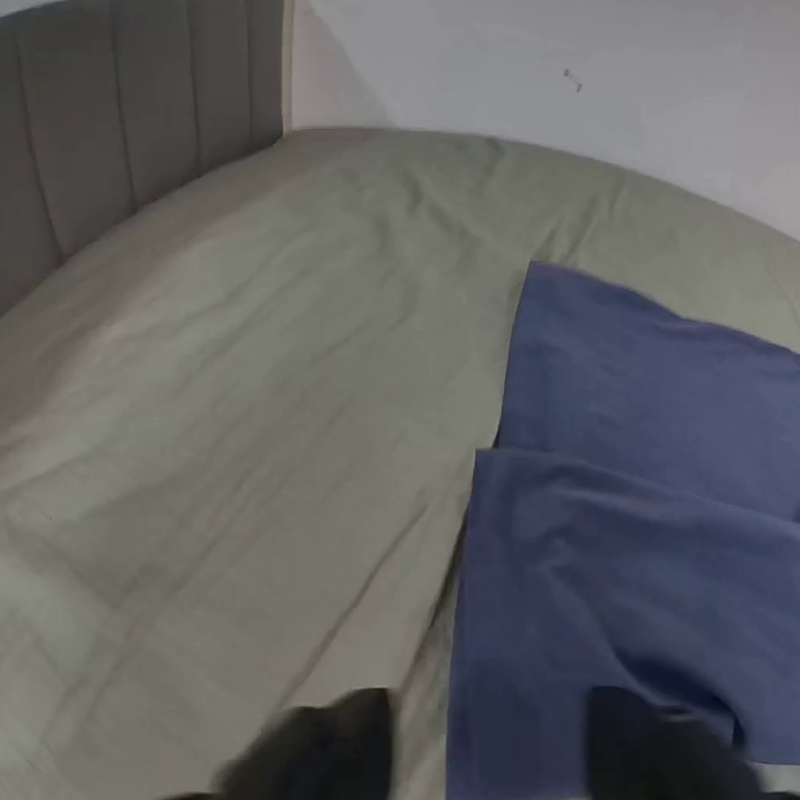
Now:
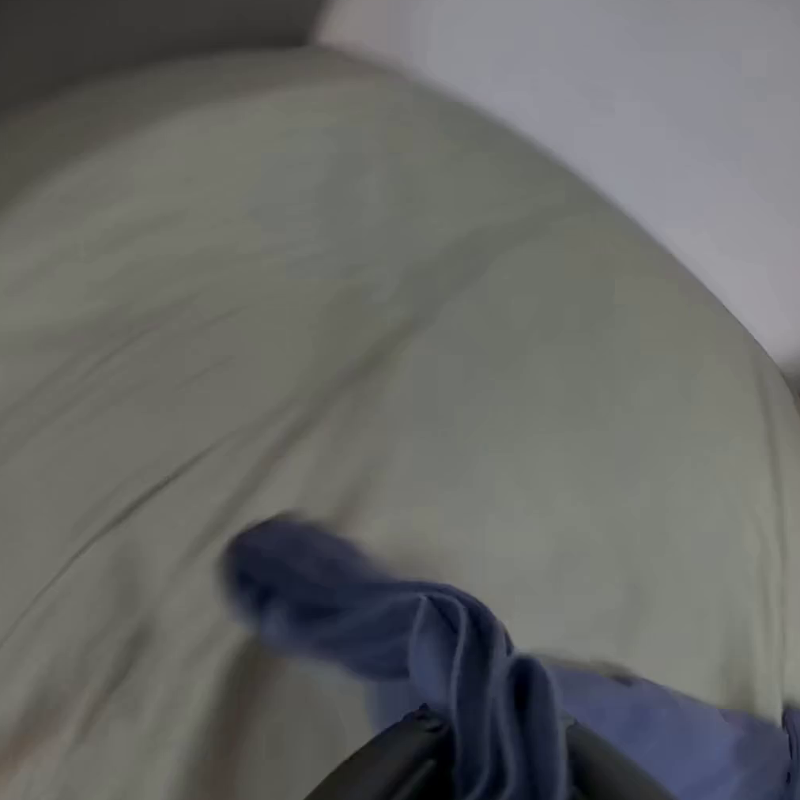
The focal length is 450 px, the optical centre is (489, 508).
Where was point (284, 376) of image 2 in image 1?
[454, 435]
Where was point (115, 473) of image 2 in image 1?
[299, 606]
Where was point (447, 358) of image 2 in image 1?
[606, 364]
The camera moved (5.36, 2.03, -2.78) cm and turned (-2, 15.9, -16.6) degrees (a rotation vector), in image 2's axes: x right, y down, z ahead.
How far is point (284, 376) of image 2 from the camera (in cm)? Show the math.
Match in image 1: (454, 435)
Lens distortion: too large to triangulate
Estimated depth ≈ 23.4 cm
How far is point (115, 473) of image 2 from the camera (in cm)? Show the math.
Match in image 1: (299, 606)
Lens distortion: too large to triangulate
Estimated depth ≈ 16.3 cm
